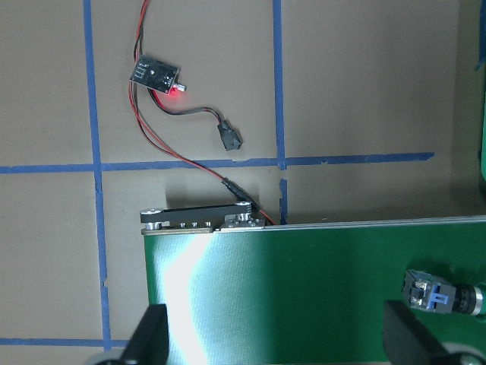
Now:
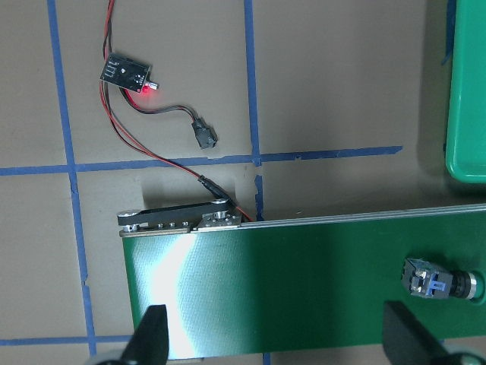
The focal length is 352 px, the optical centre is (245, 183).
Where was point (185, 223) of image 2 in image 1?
[208, 224]
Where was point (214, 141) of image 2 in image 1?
[239, 142]
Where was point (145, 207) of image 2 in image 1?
[168, 208]
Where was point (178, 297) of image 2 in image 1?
[194, 300]
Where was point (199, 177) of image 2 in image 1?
[223, 179]
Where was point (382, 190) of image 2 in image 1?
[412, 198]
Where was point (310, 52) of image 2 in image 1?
[338, 56]
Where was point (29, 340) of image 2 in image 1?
[45, 340]
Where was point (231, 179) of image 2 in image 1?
[256, 182]
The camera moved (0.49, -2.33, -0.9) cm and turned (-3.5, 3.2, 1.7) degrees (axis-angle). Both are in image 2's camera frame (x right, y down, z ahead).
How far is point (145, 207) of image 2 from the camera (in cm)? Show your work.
Match in image 1: (168, 208)
Lens distortion: small
Without the rotation = (168, 208) rotated by (3.5, -3.2, -1.7) degrees = (148, 189)
Shift in y = 189 - 207 = -18 px
Pixels from centre = 189 - 183 = 6 px
Depth = (focal length * move down - pixels from centre * move ahead) / shift = (352 * (-2.33) - 6 * (-0.9)) / (-18) = (-820.16 - (-5.4)) / (-18) = -814.76 / (-18) = 45.3 cm
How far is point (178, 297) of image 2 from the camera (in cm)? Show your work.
Match in image 1: (194, 300)
Lens distortion: small
Without the rotation = (194, 300) rotated by (3.5, -3.2, -1.7) degrees = (178, 279)
Shift in y = 279 - 297 = -18 px
Pixels from centre = 279 - 183 = 96 px
Depth = (focal length * move down - pixels from centre * move ahead) / shift = (352 * (-2.33) - 96 * (-0.9)) / (-18) = (-820.16 - (-86.4)) / (-18) = -733.76 / (-18) = 40.8 cm
